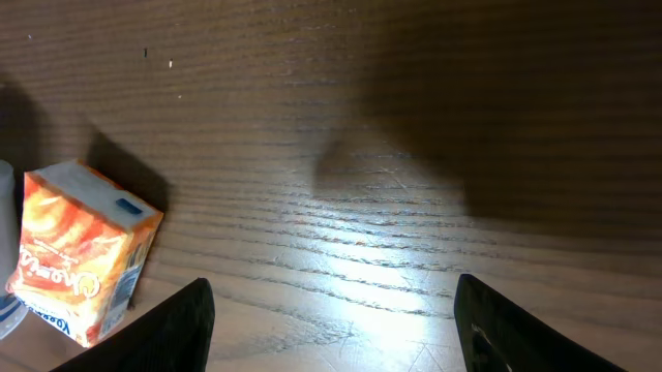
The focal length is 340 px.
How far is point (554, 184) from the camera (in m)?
0.11
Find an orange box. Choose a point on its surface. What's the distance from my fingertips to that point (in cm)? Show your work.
Where the fingertips would meet: at (327, 307), depth ≈ 9.5 cm
Orange box: at (77, 253), depth ≈ 13.7 cm
Ahead = object depth − fingertip depth = 13.7 − 9.5 = 4.2 cm
Right of the fingertips ≈ -10.3 cm
Down from the fingertips ≈ -0.6 cm
Distance = √(ahead² + right² + down²) = √(4.2² + (-10.3)² + (-0.6)²) = 11.1 cm
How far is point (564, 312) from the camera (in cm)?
11.7
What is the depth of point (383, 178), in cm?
12.4
